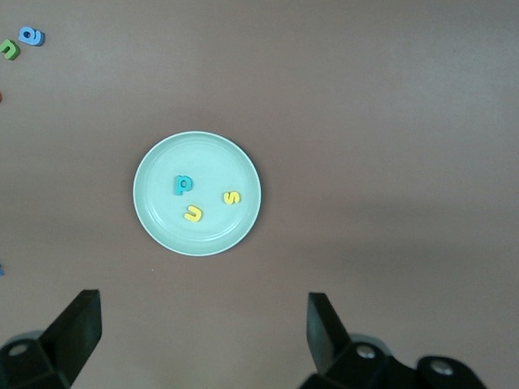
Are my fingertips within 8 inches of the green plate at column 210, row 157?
No
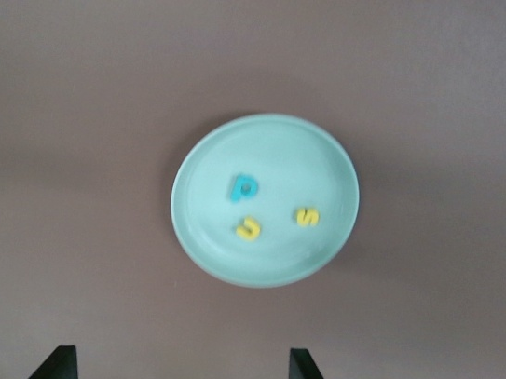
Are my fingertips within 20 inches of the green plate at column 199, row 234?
Yes
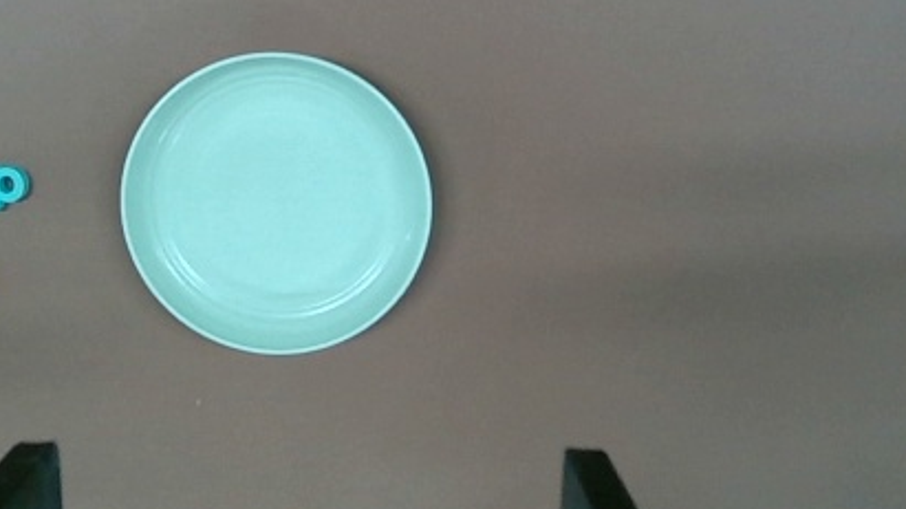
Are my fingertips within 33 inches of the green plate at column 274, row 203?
Yes
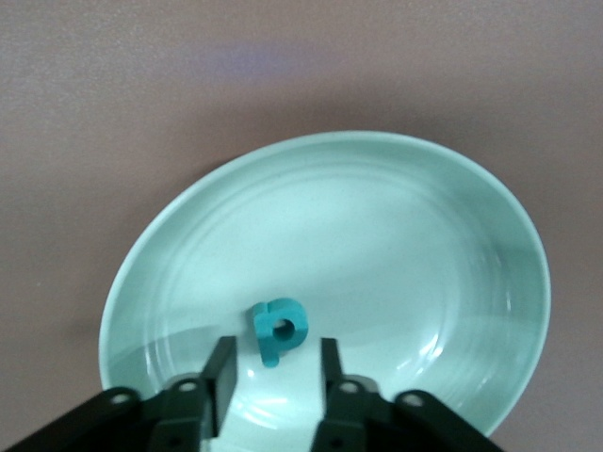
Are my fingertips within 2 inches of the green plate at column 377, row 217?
No
